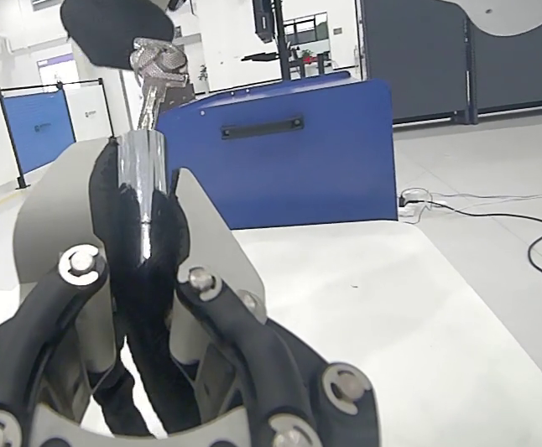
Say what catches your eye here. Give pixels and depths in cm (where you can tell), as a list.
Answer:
- silver key (154, 80)
- lock (143, 198): 11.9 cm

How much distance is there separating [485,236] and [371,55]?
241.4cm

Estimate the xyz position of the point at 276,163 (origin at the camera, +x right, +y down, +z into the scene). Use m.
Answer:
(0.010, -0.105, 0.734)

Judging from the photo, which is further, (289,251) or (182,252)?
(289,251)

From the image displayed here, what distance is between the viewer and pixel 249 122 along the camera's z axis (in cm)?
71.6

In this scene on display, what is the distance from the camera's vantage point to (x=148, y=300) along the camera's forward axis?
109 millimetres

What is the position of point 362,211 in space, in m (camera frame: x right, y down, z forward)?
(0.150, -0.022, 0.757)

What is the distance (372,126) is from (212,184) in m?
0.282

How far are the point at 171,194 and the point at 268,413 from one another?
0.232 ft

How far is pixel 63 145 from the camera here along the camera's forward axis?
4925 mm

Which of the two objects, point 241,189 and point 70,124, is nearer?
point 241,189

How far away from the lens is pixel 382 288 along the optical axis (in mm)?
510

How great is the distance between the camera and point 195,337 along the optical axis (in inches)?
3.52

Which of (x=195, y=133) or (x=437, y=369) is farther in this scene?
(x=195, y=133)

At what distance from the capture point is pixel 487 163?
9.734 ft

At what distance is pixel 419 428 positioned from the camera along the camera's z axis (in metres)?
0.328

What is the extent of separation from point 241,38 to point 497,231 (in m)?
4.358

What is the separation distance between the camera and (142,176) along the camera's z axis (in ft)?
0.401
